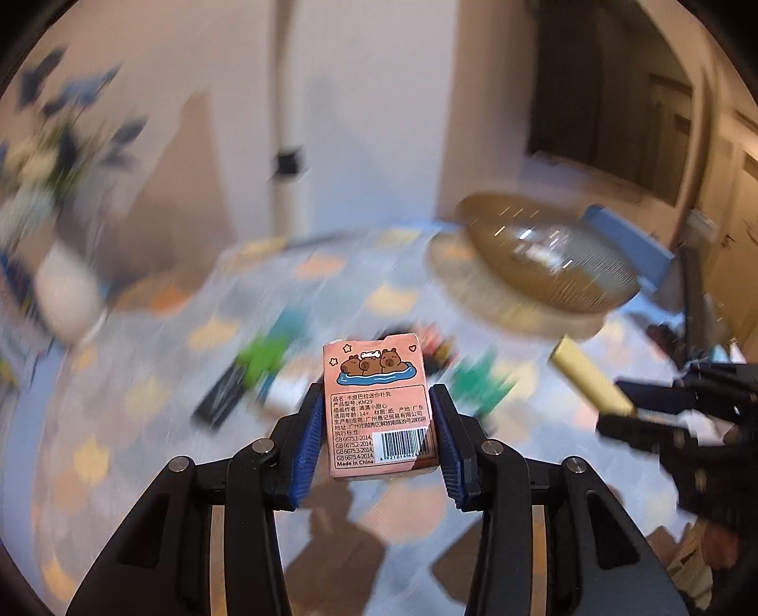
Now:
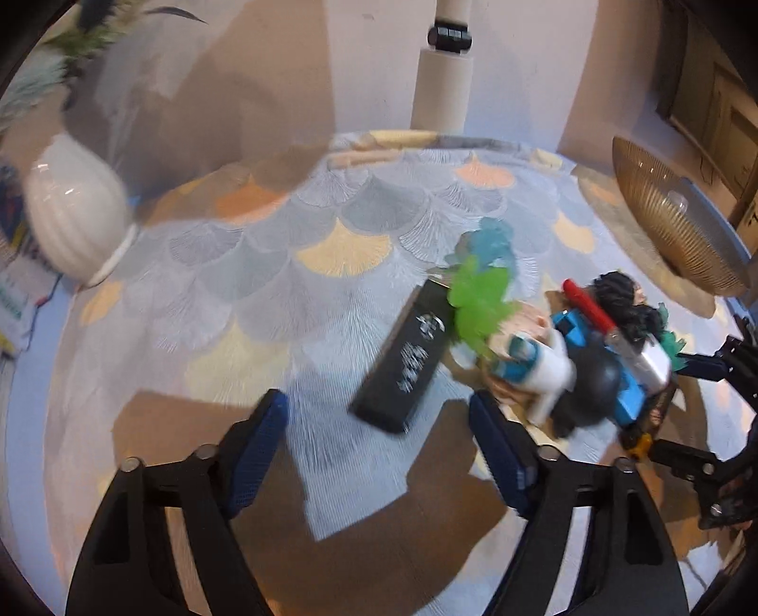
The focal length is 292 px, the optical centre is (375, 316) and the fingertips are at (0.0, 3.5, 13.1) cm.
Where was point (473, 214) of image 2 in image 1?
[293, 300]
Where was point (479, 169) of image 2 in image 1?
[316, 263]
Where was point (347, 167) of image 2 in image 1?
[229, 272]
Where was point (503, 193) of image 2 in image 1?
[327, 278]
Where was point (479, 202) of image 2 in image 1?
[303, 290]
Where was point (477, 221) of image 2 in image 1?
[293, 306]
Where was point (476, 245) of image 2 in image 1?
[276, 324]
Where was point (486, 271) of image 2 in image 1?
[269, 340]
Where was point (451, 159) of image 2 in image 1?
[296, 258]
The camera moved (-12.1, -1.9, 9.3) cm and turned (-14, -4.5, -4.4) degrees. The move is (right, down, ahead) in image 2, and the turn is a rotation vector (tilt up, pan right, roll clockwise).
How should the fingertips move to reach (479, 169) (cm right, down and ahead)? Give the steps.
In image 1: (316, 263)
Lens distortion: too large to triangulate
Depth by eye ≈ 21.2 cm
Right of the camera ≈ 8.7 cm
Down from the camera ≈ -12.4 cm
Offset = (right, down, depth) - fingertips = (8.7, -12.4, 21.2) - (0.0, 3.5, 13.1) = (8.7, -15.9, 8.1) cm
Is that point where the fingertips would close? no
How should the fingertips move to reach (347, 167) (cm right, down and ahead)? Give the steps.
In image 1: (229, 272)
Lens distortion: too large to triangulate
Depth by eye ≈ 20.4 cm
Right of the camera ≈ -2.1 cm
Down from the camera ≈ -11.5 cm
Offset = (right, down, depth) - fingertips = (-2.1, -11.5, 20.4) - (0.0, 3.5, 13.1) = (-2.1, -15.0, 7.3) cm
Is that point where the fingertips would close? no
